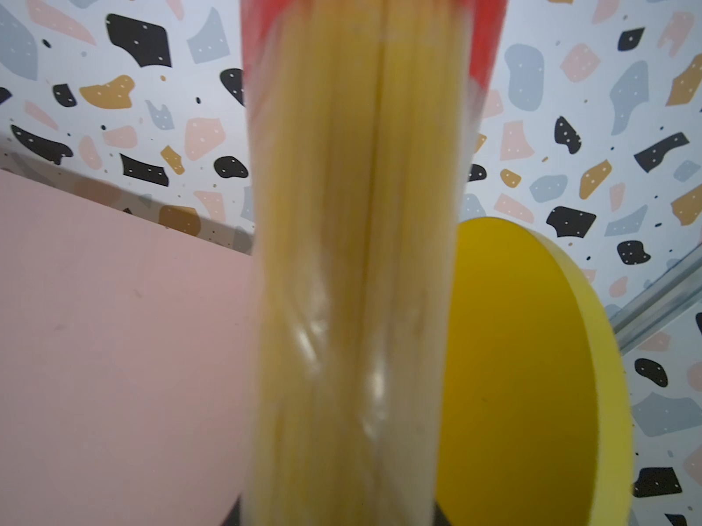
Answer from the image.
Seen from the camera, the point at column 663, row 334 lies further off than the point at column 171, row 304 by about nine inches.
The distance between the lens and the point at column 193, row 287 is eight inches.
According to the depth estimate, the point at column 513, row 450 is four inches from the camera.
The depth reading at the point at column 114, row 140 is twelve inches.
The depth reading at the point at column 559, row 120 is twelve inches.
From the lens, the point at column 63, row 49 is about ten inches away.
